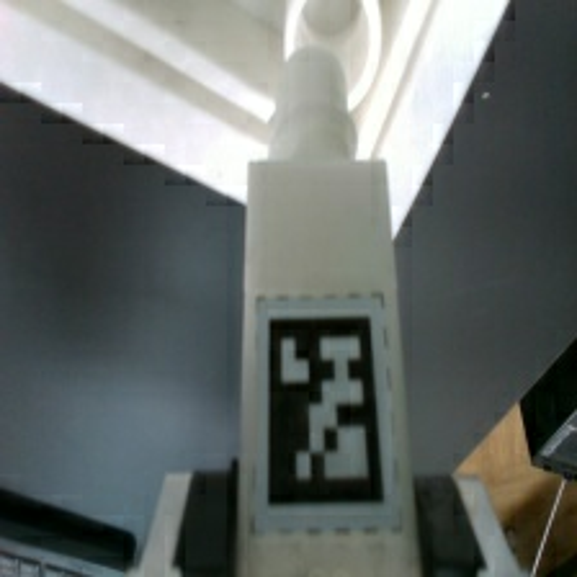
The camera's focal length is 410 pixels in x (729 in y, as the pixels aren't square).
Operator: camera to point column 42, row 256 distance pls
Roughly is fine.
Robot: approx. 23 cm
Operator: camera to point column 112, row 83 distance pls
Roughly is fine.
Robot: approx. 14 cm
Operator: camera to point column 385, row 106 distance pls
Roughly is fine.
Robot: approx. 15 cm
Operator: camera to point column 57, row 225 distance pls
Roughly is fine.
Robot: approx. 22 cm
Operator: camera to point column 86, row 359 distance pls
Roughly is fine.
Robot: approx. 27 cm
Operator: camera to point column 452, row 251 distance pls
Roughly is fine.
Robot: approx. 22 cm
